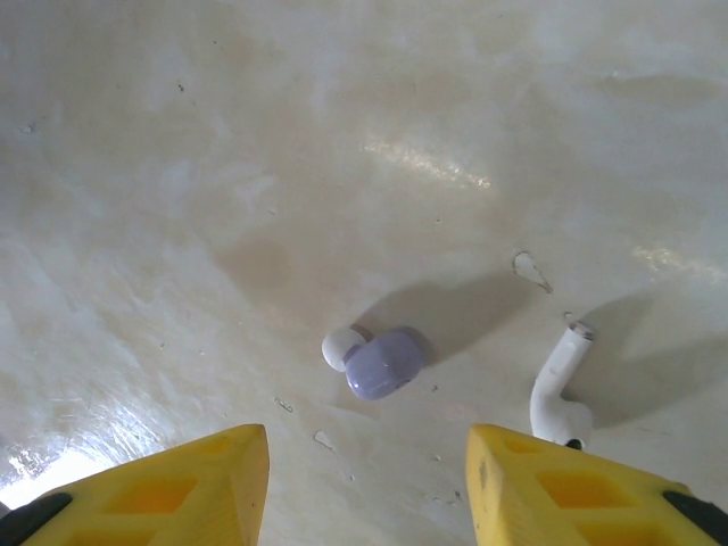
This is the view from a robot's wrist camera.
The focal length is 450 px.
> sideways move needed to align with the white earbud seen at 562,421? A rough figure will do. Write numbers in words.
Five centimetres to the right.
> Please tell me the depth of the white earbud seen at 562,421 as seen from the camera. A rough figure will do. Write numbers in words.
Eleven centimetres.
